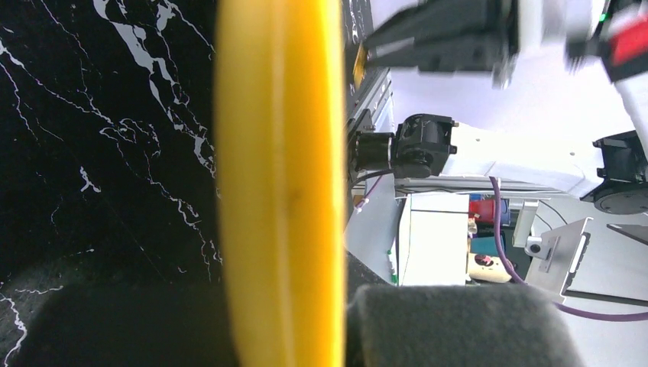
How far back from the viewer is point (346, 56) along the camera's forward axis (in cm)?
26.2

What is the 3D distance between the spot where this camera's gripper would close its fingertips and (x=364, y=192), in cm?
46.3

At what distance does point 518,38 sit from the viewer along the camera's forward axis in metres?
0.218

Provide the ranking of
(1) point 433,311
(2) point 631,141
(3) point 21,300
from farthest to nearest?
(2) point 631,141, (3) point 21,300, (1) point 433,311

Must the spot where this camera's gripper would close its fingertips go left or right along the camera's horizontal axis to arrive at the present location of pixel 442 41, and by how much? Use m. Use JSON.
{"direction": "right", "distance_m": 0.095}

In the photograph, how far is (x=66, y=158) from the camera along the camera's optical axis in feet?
0.527

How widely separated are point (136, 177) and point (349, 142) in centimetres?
37.1

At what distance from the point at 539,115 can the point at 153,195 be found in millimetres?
753

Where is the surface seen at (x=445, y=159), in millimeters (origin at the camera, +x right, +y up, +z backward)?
(179, 38, -460)

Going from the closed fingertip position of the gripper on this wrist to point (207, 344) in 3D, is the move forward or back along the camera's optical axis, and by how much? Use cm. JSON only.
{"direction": "back", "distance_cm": 11.9}

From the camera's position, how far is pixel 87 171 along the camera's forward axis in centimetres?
17.0

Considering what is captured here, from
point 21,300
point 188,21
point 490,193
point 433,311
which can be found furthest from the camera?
point 490,193

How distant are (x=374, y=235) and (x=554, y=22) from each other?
54.4cm

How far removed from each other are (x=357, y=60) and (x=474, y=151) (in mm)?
272

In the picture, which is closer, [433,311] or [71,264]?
[433,311]

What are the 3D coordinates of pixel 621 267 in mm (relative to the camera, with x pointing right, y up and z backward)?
(2146, -568, -2307)

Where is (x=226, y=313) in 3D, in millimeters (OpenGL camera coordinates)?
(-9, -13, -33)

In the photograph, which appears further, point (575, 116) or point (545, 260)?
point (545, 260)

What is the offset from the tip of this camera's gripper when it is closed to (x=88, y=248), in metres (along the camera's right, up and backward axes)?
(-0.118, -0.015, -0.022)

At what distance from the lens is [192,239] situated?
238 mm

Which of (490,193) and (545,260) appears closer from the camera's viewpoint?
(490,193)

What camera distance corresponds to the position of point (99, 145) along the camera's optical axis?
175 mm

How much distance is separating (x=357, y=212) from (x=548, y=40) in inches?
15.95

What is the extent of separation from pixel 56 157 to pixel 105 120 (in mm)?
32

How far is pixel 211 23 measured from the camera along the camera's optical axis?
9.67 inches

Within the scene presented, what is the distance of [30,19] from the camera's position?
0.478ft

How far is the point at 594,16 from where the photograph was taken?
18.3cm
